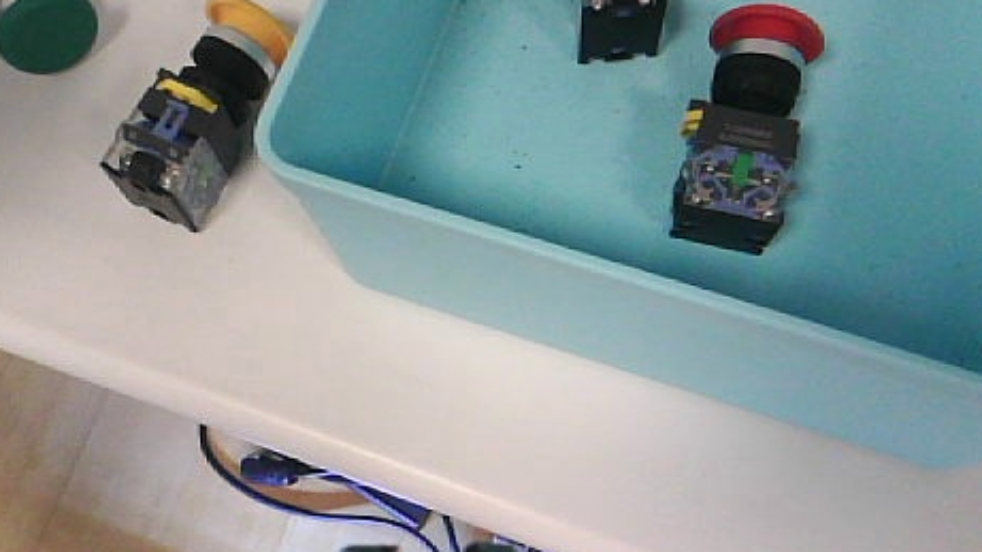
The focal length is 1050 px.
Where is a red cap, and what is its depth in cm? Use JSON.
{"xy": [784, 24], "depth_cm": 35.4}
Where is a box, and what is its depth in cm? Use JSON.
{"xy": [486, 177], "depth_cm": 38.4}
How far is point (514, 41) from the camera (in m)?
0.40
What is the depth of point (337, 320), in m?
0.38
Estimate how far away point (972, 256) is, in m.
0.37
